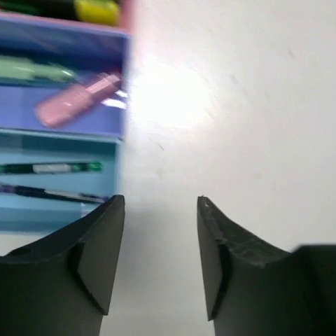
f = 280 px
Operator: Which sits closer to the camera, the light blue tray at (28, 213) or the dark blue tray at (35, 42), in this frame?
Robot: the dark blue tray
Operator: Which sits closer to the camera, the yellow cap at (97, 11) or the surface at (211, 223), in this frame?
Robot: the surface at (211, 223)
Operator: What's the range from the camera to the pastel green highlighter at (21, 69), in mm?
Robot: 239 millimeters
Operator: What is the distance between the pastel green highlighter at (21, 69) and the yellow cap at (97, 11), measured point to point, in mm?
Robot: 82 millimeters
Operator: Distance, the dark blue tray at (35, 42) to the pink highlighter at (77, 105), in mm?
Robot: 57 millimeters
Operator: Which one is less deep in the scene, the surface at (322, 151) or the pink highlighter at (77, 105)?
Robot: the pink highlighter at (77, 105)
